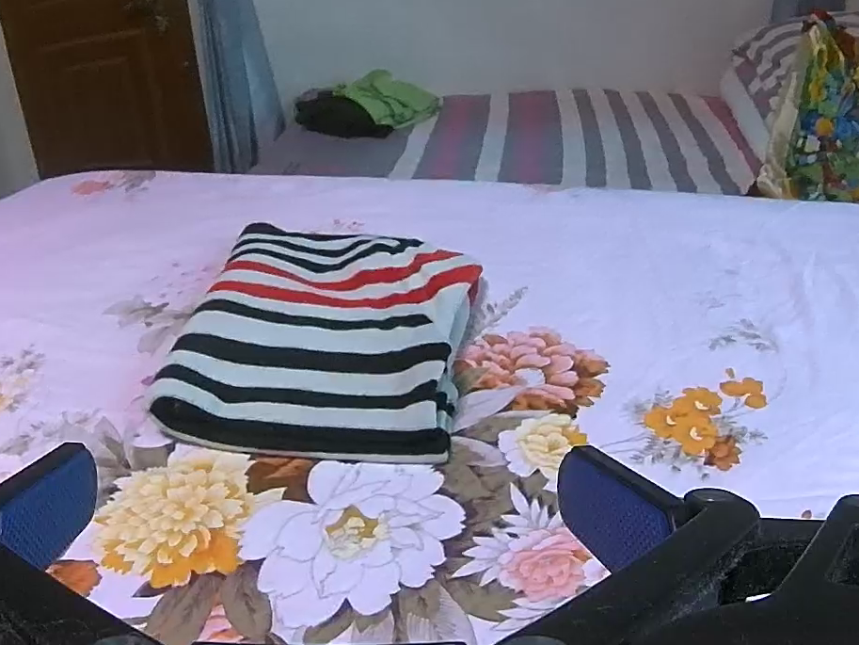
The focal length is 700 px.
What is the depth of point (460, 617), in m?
0.349
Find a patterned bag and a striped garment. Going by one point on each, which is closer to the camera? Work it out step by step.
Patterned bag: pixel (839, 134), depth ≈ 126.0 cm
Striped garment: pixel (317, 346), depth ≈ 51.4 cm
Comparison: 51.4 < 126.0
Closer to the camera: striped garment
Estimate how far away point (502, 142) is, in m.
1.741
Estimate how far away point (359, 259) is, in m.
0.624
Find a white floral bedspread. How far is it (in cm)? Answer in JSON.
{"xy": [787, 355], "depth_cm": 48.8}
